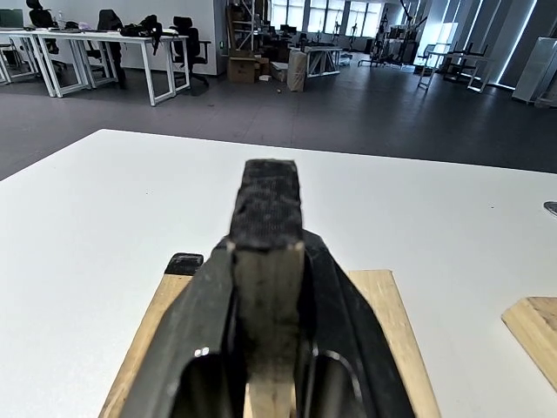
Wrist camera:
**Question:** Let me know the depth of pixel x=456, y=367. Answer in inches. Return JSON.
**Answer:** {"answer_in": 6.0}

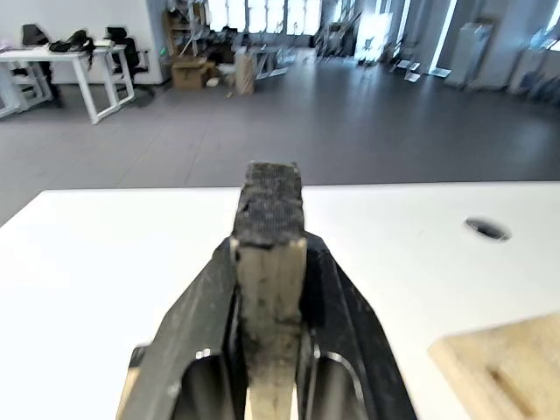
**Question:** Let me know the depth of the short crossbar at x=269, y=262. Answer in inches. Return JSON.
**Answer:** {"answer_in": 2.2}

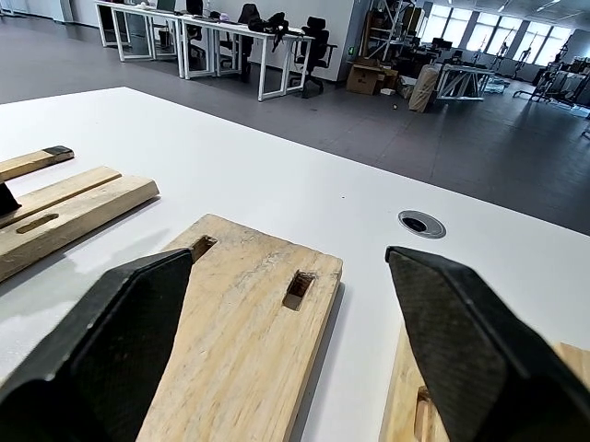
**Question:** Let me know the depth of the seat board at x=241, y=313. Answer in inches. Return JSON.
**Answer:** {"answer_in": 7.3}

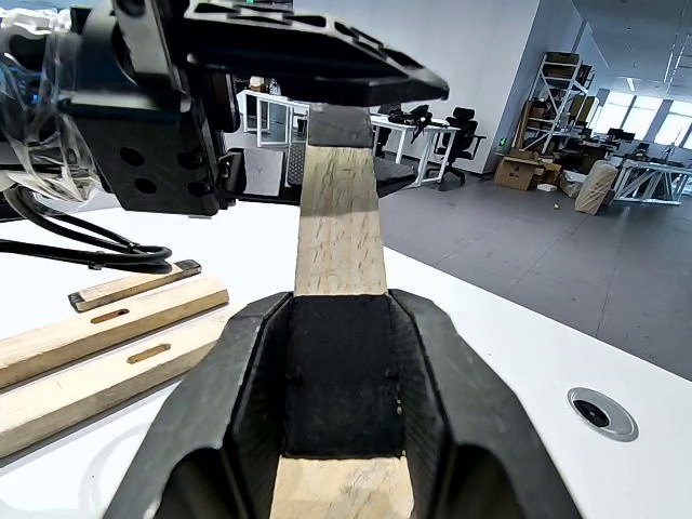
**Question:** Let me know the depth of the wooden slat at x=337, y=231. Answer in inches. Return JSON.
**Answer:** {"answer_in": 4.4}

